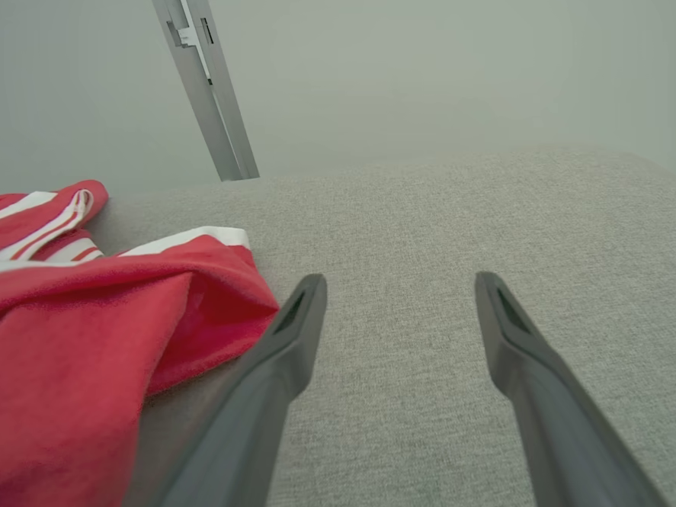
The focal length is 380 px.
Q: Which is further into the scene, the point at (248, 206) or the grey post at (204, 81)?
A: the grey post at (204, 81)
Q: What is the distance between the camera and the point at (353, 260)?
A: 26.0 centimetres
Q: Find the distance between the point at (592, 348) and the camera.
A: 17.7 centimetres
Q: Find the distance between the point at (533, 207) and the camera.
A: 28.8 centimetres
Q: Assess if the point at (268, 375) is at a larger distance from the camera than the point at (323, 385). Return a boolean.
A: false
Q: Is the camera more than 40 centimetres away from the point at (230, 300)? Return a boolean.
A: false
